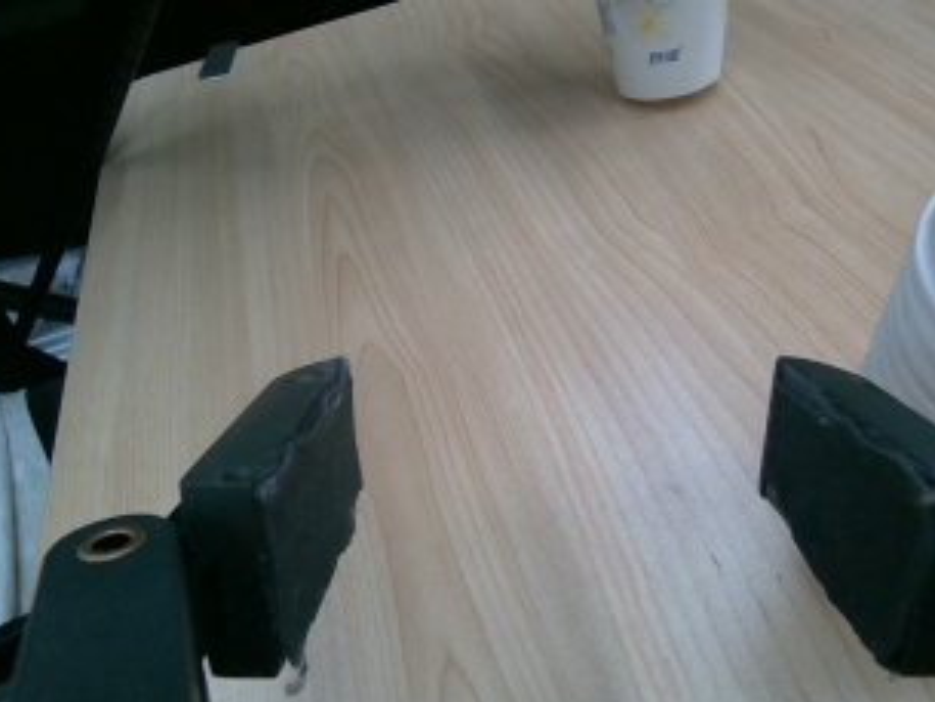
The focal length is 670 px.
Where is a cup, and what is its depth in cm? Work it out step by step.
Position in the image: (663, 35)
Endpoints: (611, 50), (725, 50)
Span in the image = 725 − 611 = 114 px
True span ≈ 5.4 cm
Distance = focal length × true span ÷ span in the image = 670 × 5.4 ÷ 114 = 31.7 cm
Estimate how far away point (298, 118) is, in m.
0.388
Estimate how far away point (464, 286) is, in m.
0.278
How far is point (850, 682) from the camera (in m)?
0.165
